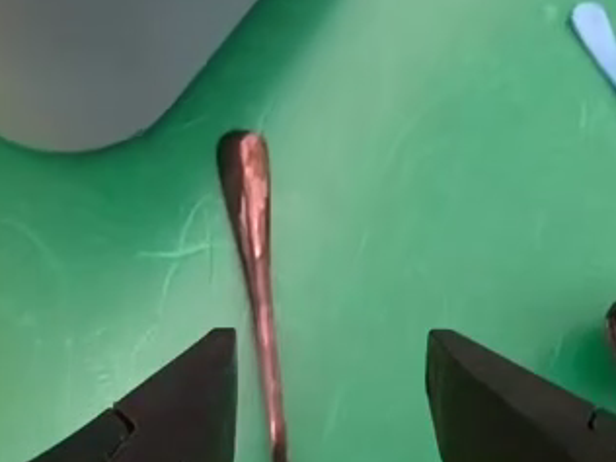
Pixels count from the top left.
From where the picture was taken, pixel (117, 260) is about 21.2 cm away.
The scene depth at the handle at pixel (254, 252) is 21.9 cm.
The distance from the camera to pixel (190, 295) is 21.1 cm.
In this image, the depth of pixel (114, 63) is roughly 16.9 cm.
